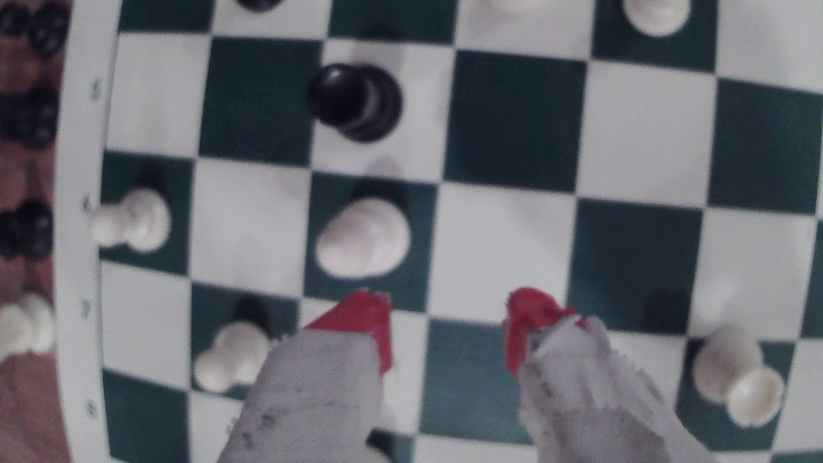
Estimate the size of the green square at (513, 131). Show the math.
True size ≈ 3.6 cm
Edges: (508, 186), (521, 56)
Apparent size = √((521 - 508)² + (186 - 56)²) = 131 px
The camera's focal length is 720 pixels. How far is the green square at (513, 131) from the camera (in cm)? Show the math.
Depth = focal length · true size / apparent size = 720 · 3.6 / 131 = 19.8 cm
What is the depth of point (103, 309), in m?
0.21
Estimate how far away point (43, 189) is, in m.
0.22
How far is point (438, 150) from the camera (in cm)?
19.7
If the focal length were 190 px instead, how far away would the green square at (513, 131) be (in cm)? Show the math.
Depth = focal length · true size / apparent size = 190 · 3.6 / 131 = 5.2 cm
